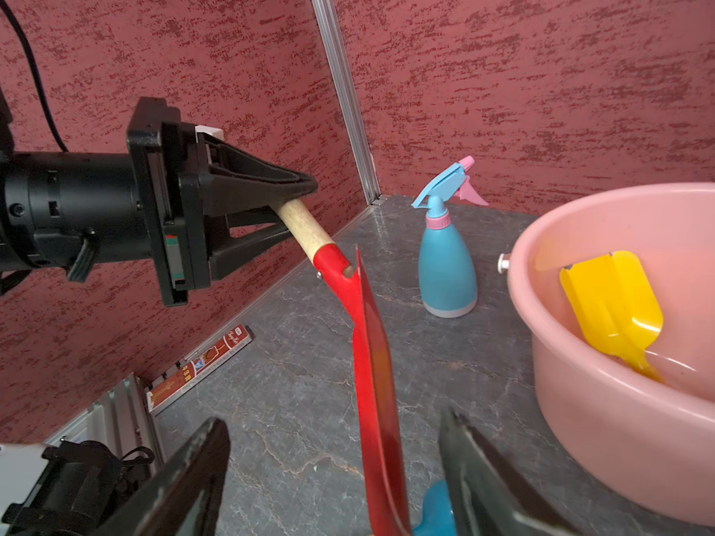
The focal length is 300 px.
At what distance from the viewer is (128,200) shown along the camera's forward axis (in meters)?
0.139

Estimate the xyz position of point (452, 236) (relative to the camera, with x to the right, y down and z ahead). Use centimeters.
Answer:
(12.5, -4.0, 41.8)

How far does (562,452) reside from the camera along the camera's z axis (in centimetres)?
31.8

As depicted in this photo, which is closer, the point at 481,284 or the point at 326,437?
the point at 326,437

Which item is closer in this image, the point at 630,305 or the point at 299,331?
the point at 630,305

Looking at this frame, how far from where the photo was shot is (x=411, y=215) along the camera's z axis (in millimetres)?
728

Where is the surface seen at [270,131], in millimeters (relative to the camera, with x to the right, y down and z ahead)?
(-198, -286, 653)

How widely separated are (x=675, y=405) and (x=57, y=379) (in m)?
0.777

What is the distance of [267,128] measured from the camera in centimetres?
64.5

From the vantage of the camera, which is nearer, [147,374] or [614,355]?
[614,355]

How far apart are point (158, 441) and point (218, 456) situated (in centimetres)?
49.4

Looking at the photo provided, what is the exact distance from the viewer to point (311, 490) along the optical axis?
34.4 cm

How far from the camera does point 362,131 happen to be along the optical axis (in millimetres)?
800

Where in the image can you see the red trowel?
(374, 371)

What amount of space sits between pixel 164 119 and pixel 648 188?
38.0 cm

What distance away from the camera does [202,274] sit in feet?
0.548

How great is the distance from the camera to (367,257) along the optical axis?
2.131ft

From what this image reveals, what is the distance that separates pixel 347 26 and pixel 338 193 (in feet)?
1.162
